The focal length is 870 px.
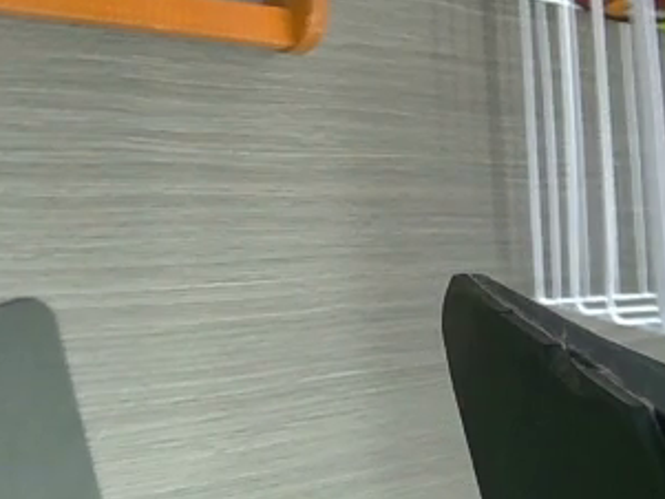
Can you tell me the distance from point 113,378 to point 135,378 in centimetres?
1.1

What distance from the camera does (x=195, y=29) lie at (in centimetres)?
40.2

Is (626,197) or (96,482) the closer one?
(96,482)

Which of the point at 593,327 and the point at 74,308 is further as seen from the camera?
the point at 593,327

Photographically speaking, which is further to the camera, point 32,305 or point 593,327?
point 593,327

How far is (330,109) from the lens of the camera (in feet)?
1.580

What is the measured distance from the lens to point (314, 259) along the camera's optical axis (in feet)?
1.544

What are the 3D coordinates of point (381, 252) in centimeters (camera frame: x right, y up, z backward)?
(2.6, -0.1, -50.0)

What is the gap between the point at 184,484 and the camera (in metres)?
0.417

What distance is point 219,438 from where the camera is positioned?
1.411 ft

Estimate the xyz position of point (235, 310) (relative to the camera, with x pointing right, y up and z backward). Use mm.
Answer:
(-50, -30, -438)

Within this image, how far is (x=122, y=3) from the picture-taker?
14.90 inches

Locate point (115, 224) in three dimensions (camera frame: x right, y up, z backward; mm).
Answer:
(-102, 12, -399)

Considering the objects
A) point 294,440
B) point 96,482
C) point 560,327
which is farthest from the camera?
point 294,440

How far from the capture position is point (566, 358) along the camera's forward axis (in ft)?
0.350

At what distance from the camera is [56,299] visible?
0.380 metres

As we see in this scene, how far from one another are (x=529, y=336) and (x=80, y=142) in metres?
0.313

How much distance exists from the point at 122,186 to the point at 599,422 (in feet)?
1.088

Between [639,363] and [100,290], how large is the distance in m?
0.322

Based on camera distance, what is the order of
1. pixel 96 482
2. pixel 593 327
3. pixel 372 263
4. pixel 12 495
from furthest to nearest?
pixel 593 327, pixel 372 263, pixel 96 482, pixel 12 495

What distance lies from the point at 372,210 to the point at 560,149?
0.173 metres

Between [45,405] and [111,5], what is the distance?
0.593 ft

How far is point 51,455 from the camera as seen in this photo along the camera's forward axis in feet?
1.235
